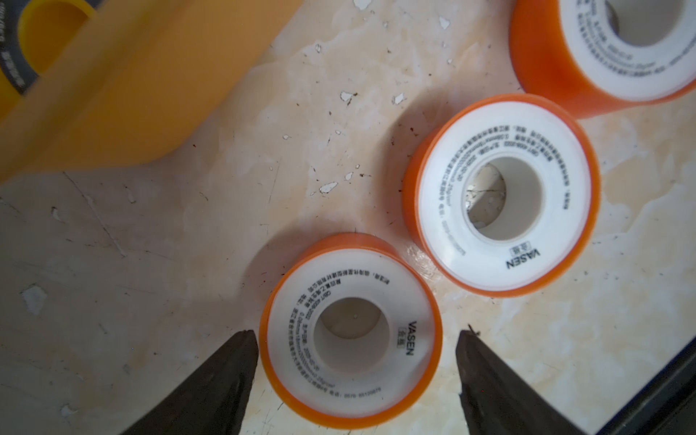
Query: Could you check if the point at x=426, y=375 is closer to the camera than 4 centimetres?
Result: No.
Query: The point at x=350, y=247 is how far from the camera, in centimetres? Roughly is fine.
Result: It's about 9 centimetres away.
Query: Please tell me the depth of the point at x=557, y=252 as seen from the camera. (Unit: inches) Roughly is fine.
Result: Its depth is about 4 inches.
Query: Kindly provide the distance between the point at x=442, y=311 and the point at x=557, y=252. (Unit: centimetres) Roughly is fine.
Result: Roughly 5 centimetres in a straight line.
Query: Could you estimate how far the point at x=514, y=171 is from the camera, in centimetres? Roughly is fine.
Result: The depth is 10 centimetres.
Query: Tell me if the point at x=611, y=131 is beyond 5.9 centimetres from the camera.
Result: Yes.
